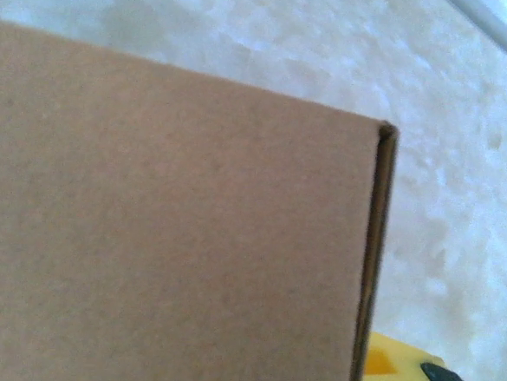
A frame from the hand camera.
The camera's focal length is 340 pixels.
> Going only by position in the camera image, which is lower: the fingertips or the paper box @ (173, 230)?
the fingertips
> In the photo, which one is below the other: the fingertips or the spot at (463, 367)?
the spot at (463, 367)
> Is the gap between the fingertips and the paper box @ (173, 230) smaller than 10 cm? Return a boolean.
true
